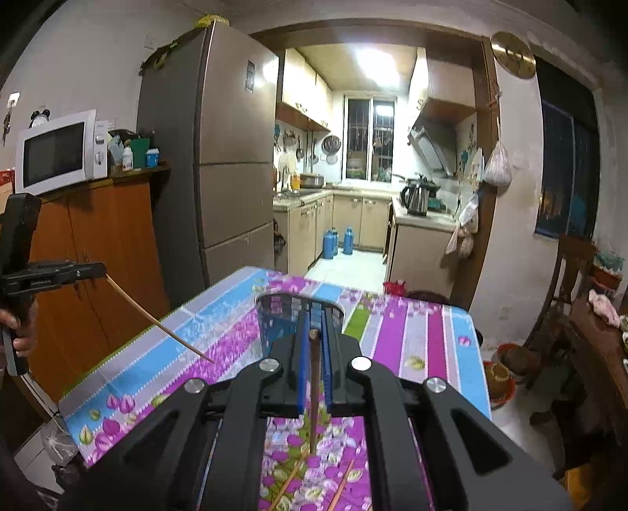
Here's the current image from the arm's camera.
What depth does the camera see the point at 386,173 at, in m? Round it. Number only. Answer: 3.37
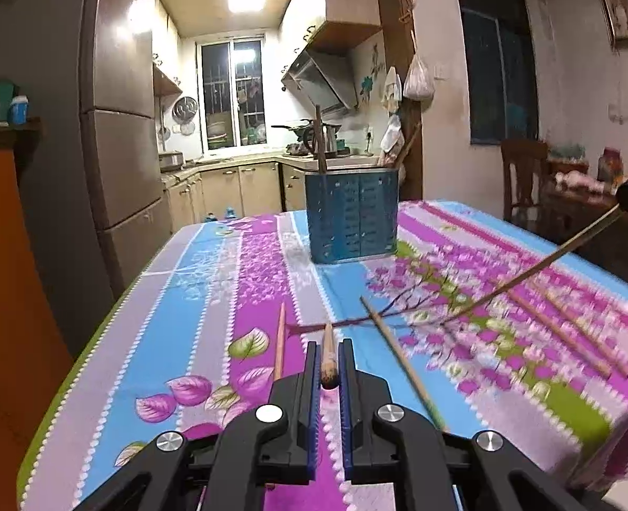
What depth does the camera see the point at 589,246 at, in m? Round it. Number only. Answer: 0.95
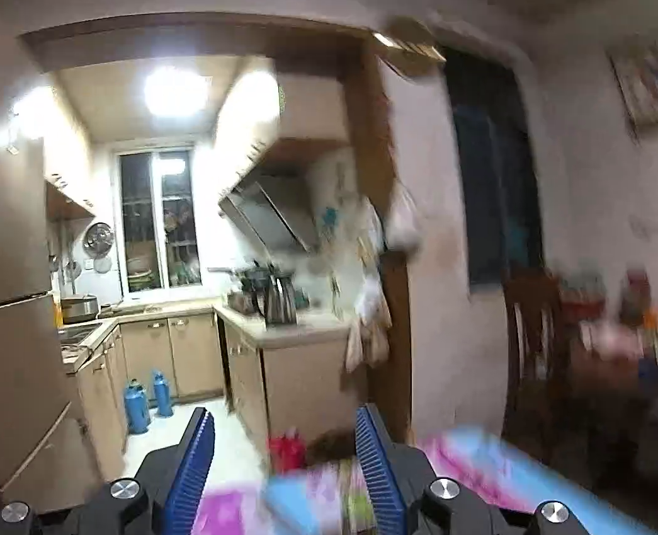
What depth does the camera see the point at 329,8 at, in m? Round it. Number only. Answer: 1.48
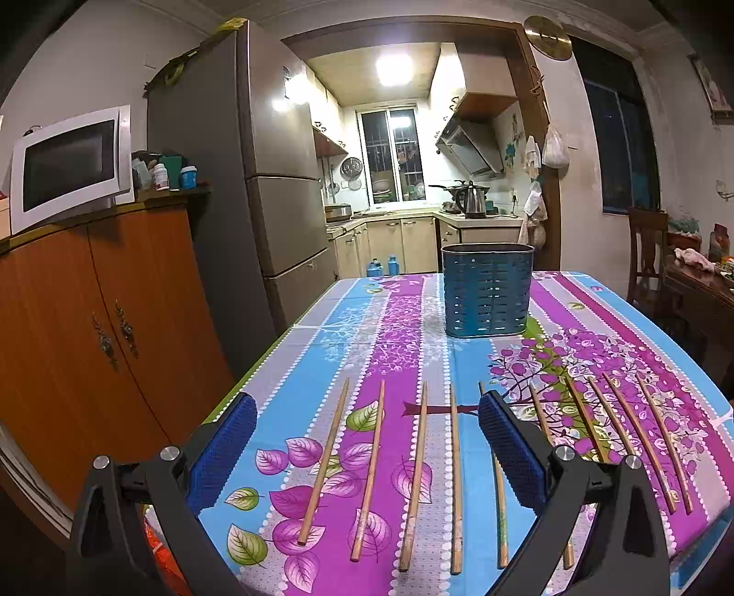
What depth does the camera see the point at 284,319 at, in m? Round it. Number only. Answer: 0.99
